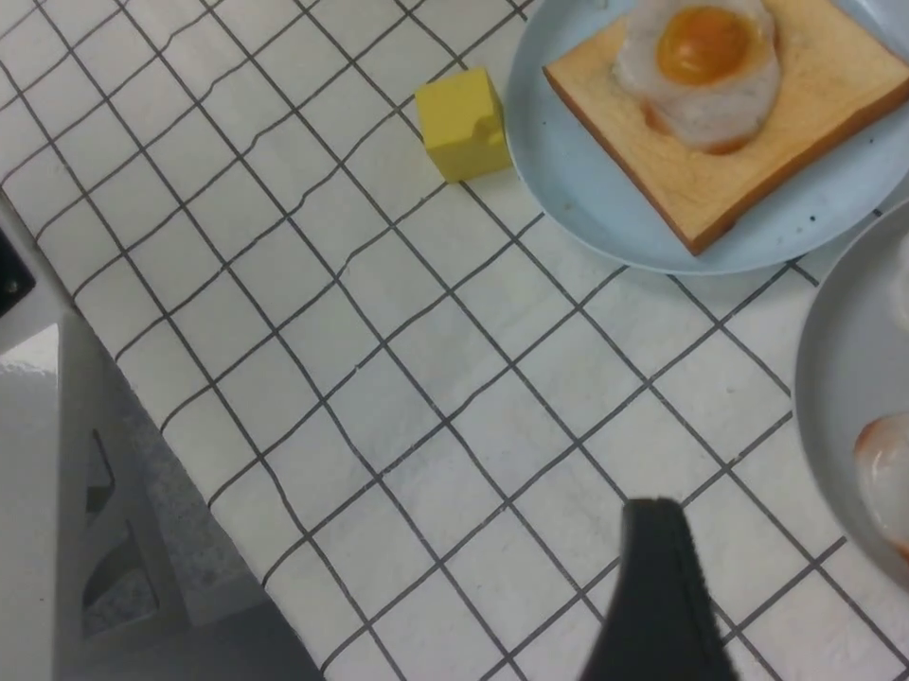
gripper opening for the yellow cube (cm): 4
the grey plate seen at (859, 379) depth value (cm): 34
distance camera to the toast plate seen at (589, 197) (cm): 40
